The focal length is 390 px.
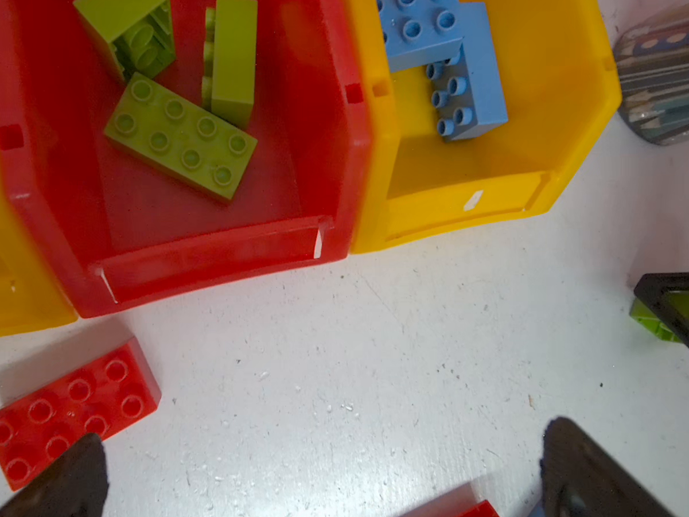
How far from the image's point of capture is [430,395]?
0.779ft

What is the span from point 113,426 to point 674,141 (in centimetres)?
38.9

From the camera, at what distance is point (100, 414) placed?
0.158 metres

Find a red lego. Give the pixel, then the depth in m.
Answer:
(69, 413), 0.154 m

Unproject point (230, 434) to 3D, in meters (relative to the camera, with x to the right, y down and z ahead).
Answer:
(-0.060, 0.084, 0.197)

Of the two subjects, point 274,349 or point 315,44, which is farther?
point 274,349

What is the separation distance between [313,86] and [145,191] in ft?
0.315

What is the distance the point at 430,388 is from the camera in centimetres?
23.8

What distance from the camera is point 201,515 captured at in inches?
7.50

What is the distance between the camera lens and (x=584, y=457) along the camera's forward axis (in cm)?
7.7

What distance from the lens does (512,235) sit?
262mm

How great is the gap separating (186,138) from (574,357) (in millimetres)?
268

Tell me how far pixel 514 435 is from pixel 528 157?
15.6 cm

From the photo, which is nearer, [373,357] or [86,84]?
[86,84]

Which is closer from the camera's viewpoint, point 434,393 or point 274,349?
point 274,349

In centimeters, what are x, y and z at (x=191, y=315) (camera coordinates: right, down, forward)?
(-8.0, 2.7, 19.1)

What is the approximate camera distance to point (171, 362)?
187 millimetres

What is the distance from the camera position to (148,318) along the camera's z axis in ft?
0.601
